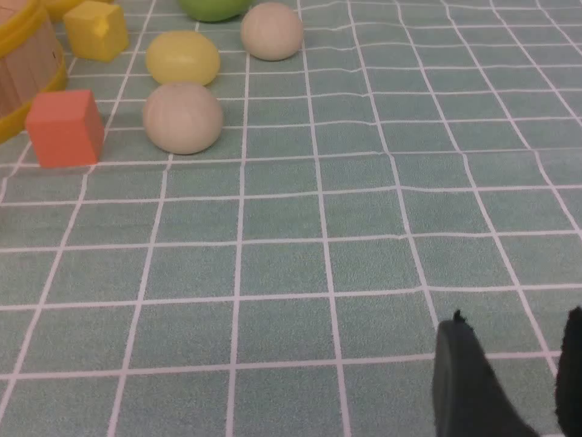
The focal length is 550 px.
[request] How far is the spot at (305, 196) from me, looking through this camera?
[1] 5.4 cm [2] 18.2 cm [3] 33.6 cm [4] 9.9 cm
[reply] [3]
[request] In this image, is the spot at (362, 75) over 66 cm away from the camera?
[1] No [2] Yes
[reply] [1]
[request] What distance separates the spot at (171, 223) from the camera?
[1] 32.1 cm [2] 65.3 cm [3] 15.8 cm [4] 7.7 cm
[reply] [1]
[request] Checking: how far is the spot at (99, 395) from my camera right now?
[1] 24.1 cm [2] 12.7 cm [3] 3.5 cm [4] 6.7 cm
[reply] [1]
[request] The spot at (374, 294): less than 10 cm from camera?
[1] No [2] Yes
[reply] [1]
